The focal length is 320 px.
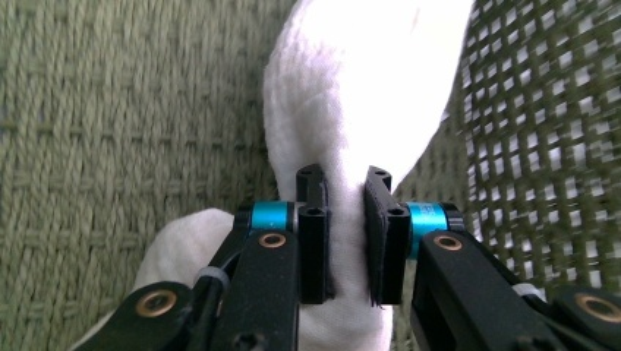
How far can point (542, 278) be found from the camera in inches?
6.01

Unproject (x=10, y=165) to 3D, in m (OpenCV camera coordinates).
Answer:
(-0.107, -0.003, 0.113)

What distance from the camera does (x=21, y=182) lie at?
0.372 feet

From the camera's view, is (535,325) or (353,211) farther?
(353,211)

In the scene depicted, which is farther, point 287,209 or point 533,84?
point 533,84

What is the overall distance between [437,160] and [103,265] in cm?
17.3

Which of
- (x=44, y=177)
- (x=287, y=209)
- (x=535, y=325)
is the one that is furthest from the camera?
(x=44, y=177)

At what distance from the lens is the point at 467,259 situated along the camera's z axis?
6.3 centimetres

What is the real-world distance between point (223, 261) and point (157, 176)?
0.078 metres

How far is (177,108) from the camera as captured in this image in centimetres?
13.7

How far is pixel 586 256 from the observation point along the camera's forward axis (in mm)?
137

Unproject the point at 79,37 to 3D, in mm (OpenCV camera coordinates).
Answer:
(-93, -56, 126)

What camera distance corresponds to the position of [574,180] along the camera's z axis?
0.143m

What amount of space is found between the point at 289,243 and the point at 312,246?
1.3 cm

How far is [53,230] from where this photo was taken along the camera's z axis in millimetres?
115

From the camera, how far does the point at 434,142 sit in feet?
0.617

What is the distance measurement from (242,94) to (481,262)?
0.122 meters
